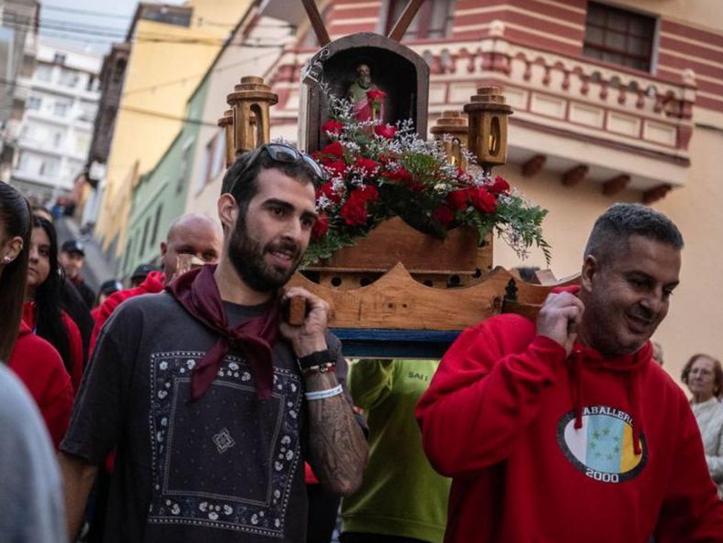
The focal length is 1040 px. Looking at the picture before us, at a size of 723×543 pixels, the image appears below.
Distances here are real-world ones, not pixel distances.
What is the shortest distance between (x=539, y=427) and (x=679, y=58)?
15.2 m

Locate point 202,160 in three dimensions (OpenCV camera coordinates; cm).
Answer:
(-389, -271, 2536)

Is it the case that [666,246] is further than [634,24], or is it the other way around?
[634,24]

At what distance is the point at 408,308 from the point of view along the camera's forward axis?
3.65 m

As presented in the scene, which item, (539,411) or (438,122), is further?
(438,122)

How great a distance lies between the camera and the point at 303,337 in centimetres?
309

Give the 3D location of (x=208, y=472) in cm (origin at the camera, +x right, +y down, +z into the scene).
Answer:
(-42, 55, 284)

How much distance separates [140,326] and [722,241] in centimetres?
1547

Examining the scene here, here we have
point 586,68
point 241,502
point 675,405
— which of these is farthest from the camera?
point 586,68

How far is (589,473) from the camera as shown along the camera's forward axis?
3.14 meters

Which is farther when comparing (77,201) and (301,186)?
(77,201)

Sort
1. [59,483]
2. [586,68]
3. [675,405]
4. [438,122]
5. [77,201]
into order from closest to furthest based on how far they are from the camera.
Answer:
[59,483] < [675,405] < [438,122] < [586,68] < [77,201]

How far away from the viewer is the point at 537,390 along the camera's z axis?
9.89ft

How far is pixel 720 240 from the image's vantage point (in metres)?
17.1

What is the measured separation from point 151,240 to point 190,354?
28389 millimetres

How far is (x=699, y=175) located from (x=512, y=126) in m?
3.66

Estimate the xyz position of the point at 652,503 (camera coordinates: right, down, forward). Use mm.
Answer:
(919, 732, 3315)

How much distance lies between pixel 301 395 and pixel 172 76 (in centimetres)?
3699

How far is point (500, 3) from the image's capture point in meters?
16.3

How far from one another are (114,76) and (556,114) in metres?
42.7

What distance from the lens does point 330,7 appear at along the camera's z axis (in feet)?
59.1

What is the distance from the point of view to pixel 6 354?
3.47 metres

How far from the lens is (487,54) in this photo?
15491mm
